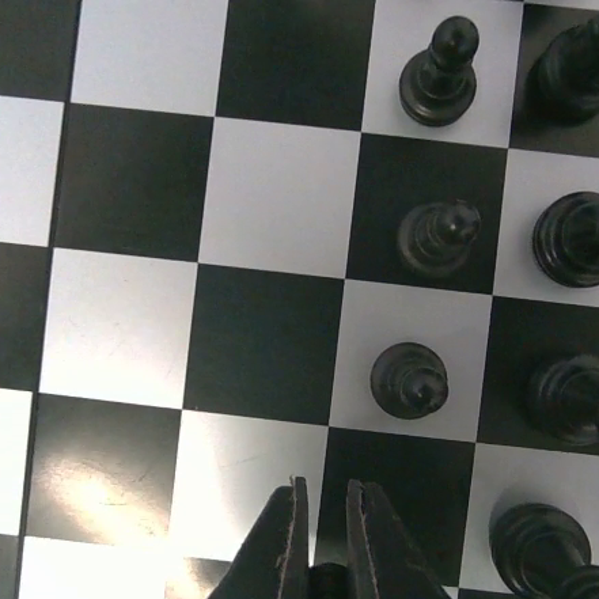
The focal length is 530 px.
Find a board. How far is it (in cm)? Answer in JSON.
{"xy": [148, 288], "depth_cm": 11.4}
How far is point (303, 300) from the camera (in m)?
0.113
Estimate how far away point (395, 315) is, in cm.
11.3
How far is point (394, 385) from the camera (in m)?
0.102
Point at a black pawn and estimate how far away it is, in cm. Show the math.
Pixel: (439, 80)
Edge pixels: (404, 68), (473, 73)
Size in pixels = sqrt((473 - 404)**2 + (73 - 68)**2) = 69 px
Physical size ~ 1.4 cm
Depth = focal length * physical size / size in pixels = 530 * 1.4 / 69 = 10.8 cm
